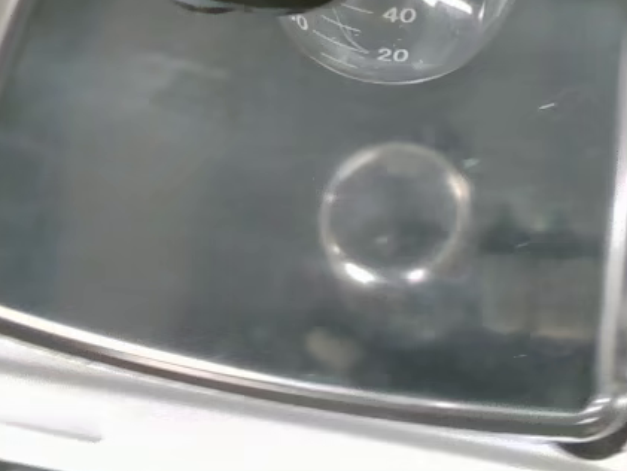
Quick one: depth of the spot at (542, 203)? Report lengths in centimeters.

23.2 cm

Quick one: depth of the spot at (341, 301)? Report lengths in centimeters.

22.8 cm

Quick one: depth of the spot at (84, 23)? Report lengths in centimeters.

26.5 cm

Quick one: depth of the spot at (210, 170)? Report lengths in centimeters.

24.5 cm

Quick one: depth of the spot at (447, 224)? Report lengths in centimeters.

23.3 cm

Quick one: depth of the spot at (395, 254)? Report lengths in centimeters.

23.1 cm

